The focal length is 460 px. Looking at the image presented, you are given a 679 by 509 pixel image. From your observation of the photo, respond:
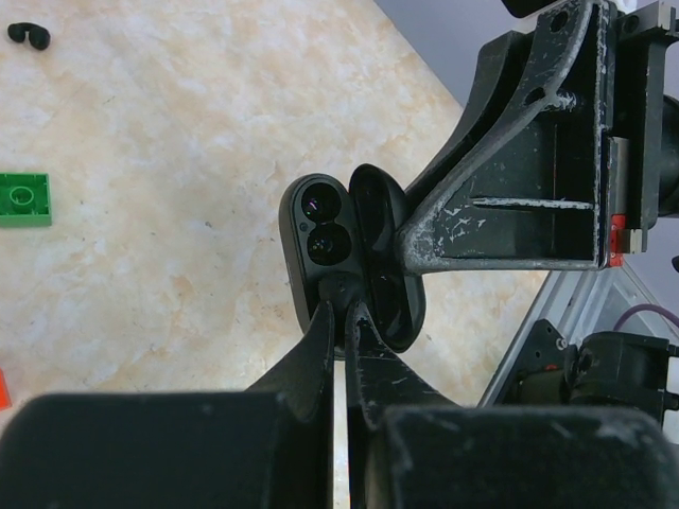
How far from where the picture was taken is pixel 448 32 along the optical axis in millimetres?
579

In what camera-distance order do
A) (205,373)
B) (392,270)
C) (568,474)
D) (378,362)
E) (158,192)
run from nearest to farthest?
1. (568,474)
2. (378,362)
3. (392,270)
4. (205,373)
5. (158,192)

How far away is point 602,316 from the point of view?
1.971ft

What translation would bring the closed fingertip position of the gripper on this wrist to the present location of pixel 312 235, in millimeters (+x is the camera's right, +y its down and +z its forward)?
(-11, -26, 7)

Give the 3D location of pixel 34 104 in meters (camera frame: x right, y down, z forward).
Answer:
(-0.230, -0.113, 0.345)

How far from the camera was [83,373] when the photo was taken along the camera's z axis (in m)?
0.307

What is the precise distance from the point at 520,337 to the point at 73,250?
44.7 centimetres

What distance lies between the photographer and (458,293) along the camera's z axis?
0.493 meters

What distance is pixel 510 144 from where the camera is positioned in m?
0.166

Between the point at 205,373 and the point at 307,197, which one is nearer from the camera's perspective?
the point at 307,197

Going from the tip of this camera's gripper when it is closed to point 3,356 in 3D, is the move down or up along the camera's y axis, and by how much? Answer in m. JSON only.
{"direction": "down", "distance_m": 0.045}

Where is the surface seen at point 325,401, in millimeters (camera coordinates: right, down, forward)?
(-2, 23, 73)

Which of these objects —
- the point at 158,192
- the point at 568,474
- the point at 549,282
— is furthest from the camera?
the point at 549,282

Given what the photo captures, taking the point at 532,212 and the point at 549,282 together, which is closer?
the point at 532,212

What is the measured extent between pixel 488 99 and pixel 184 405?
0.185 metres

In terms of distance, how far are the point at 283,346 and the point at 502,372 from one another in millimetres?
248

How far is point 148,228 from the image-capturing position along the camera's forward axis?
0.357 metres

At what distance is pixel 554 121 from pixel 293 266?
112 millimetres

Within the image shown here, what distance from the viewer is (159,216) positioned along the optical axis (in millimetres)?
364

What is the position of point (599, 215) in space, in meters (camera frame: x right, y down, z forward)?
(0.095, -0.014, 0.165)

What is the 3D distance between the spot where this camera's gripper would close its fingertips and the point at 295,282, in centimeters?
2.3

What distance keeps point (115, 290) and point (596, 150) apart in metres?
0.313

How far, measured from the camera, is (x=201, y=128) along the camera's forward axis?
40.6cm

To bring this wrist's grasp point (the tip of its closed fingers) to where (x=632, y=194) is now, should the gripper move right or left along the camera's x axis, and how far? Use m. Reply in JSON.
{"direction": "right", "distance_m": 0.107}

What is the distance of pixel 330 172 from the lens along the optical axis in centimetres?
46.0

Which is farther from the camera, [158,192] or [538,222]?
[158,192]

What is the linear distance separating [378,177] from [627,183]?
0.313 ft
